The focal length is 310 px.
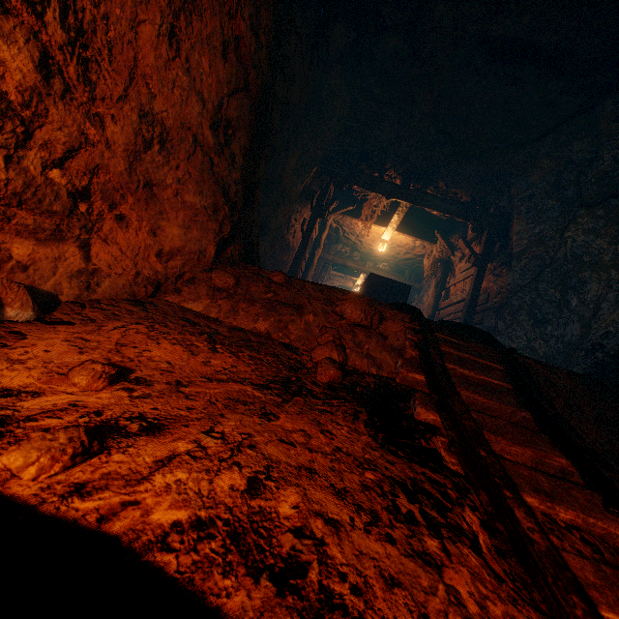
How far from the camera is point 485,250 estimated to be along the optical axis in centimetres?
736

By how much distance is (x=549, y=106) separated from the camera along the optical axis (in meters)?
5.20

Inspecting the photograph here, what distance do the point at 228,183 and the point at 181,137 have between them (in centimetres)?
60

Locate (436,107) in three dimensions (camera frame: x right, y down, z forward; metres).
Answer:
(2.35, -3.73, 5.72)

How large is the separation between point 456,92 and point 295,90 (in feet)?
9.53

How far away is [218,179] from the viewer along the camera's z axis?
273 centimetres

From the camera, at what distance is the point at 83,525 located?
25.7 inches

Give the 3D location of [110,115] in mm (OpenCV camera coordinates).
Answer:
(-1198, -1169, 1865)

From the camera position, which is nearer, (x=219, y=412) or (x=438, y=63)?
(x=219, y=412)

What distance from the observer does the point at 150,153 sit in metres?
2.15

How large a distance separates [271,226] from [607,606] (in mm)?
6356

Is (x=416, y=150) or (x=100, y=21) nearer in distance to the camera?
(x=100, y=21)

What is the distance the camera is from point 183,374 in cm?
147

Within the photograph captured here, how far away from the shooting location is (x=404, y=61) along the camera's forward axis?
5.16m

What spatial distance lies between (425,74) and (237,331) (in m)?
5.61

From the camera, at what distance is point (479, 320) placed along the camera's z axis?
6977mm

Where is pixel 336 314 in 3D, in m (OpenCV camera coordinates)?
(0.22, 0.04, 2.58)

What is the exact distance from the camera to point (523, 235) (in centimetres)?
652

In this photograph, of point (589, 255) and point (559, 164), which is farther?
point (559, 164)

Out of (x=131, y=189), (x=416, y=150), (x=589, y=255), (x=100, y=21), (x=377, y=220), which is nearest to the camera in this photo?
(x=100, y=21)

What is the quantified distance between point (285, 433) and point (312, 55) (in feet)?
18.2

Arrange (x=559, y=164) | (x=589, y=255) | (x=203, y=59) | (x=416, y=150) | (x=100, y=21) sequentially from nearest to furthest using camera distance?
(x=100, y=21), (x=203, y=59), (x=589, y=255), (x=559, y=164), (x=416, y=150)

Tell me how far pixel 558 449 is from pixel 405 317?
4.53ft
